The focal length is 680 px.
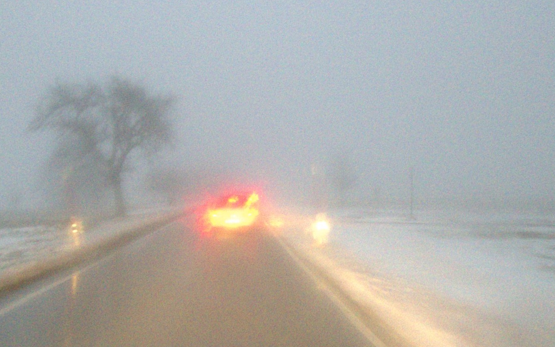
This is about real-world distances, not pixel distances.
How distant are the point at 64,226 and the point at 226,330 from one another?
23.0 metres

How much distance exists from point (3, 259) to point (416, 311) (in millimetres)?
10675

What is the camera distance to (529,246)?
62.7 ft

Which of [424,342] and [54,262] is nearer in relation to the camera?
[424,342]

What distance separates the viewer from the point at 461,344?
7.04 m

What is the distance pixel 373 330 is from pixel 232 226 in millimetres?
16378

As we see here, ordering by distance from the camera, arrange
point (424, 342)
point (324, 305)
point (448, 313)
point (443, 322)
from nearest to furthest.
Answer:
point (424, 342), point (443, 322), point (448, 313), point (324, 305)

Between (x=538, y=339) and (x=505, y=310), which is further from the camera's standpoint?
(x=505, y=310)

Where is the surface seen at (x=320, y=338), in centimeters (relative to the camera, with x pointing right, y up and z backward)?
(46, -168, -724)

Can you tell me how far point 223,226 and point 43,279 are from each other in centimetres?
1241

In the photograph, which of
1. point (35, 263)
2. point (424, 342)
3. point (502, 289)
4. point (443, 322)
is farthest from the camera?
point (35, 263)

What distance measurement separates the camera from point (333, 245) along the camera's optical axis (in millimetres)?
18866

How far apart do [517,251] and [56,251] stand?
1211cm

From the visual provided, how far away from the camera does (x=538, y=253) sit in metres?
17.5

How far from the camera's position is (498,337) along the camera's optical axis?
24.2ft

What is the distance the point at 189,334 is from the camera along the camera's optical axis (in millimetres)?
7317

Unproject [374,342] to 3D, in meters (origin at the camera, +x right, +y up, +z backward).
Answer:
(1.02, -1.70, -7.14)

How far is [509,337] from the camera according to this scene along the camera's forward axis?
7338 millimetres

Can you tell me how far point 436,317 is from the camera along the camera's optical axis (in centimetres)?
818

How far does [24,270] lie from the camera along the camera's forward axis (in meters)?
12.6

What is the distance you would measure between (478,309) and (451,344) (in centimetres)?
227

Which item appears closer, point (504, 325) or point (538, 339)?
point (538, 339)

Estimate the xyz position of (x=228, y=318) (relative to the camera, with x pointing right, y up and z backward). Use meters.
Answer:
(-0.61, -1.70, -8.23)
